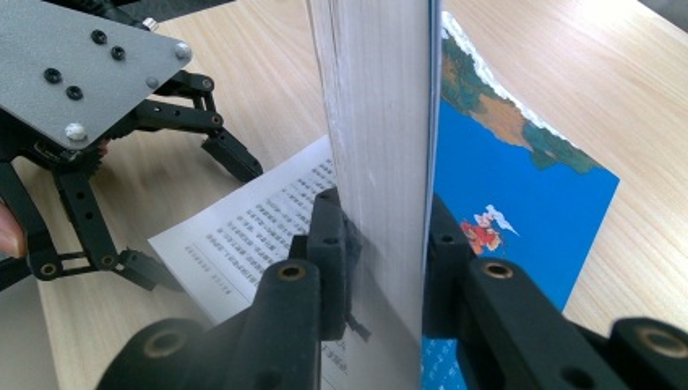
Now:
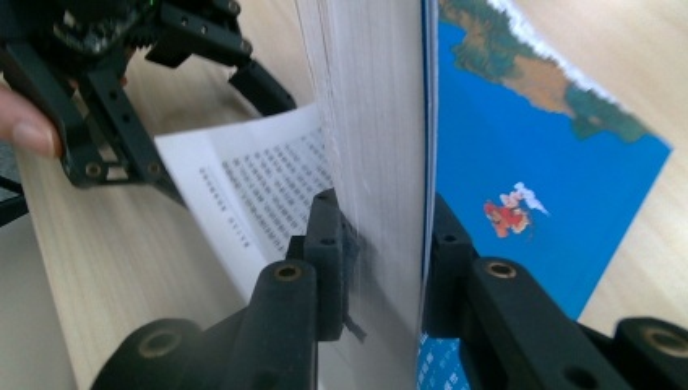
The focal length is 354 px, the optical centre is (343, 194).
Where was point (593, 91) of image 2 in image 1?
[546, 129]
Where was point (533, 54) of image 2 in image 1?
[494, 94]
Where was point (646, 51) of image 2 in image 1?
[591, 91]
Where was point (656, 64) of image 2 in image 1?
[600, 103]
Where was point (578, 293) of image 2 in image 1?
hidden
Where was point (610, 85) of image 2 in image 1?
[559, 126]
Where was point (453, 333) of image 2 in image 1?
on the gripper
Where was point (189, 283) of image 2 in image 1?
hidden
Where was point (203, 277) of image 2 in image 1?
hidden
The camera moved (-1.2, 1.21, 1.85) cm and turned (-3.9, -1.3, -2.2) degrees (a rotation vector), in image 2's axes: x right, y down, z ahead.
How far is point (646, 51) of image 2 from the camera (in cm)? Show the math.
Match in image 1: (591, 91)
Lens distortion: small
With the camera's turn undone = (591, 91) rotated by (3.9, 1.3, 2.2) degrees = (613, 73)
Parallax in x = 613 - 646 = -33 px
Pixels from centre = 613 - 343 = 270 px
Depth = (focal length × move right - pixels from centre × move ahead) / parallax = (354 × (-1.2) - 270 × 1.85) / (-33) = (-424.8 - 499.5) / (-33) = -924.3 / (-33) = 28.0 cm
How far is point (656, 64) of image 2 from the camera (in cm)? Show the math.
Match in image 1: (600, 103)
Lens distortion: small
With the camera's turn undone = (600, 103) rotated by (3.9, 1.3, 2.2) degrees = (622, 86)
Parallax in x = 622 - 656 = -34 px
Pixels from centre = 622 - 343 = 279 px
Depth = (focal length × move right - pixels from centre × move ahead) / parallax = (354 × (-1.2) - 279 × 1.85) / (-34) = (-424.8 - 516.15) / (-34) = -940.95 / (-34) = 27.7 cm
